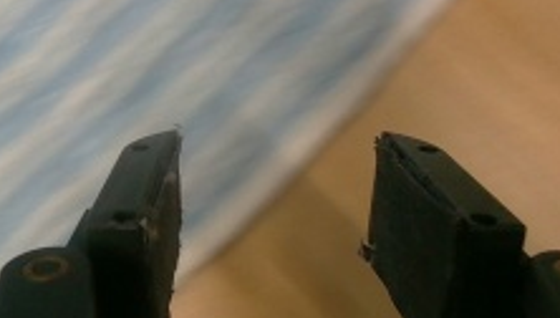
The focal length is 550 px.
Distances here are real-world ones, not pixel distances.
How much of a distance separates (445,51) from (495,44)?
16mm

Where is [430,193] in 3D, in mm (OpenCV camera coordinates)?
(22, 5, 85)

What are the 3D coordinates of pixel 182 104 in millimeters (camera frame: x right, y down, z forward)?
(-28, -16, 157)

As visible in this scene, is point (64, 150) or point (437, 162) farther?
point (64, 150)

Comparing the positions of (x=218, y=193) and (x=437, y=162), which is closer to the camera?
(x=437, y=162)

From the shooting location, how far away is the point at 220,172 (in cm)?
15.7

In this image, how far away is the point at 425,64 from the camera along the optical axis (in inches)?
6.57

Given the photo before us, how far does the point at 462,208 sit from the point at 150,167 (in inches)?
1.89

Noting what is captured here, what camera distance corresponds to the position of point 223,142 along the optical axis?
15.8 cm

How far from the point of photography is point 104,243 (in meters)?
0.072

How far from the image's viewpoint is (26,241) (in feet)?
0.491

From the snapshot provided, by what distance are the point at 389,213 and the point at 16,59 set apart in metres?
0.117

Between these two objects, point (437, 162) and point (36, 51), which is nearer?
point (437, 162)

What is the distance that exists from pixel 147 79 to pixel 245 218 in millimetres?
49

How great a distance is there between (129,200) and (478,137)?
0.392 feet

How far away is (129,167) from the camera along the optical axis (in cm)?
9.0

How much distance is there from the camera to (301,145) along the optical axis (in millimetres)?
161

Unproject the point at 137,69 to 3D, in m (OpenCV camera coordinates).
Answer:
(-0.042, -0.026, 0.156)

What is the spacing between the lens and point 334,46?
16.4 centimetres

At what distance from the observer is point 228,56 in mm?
160
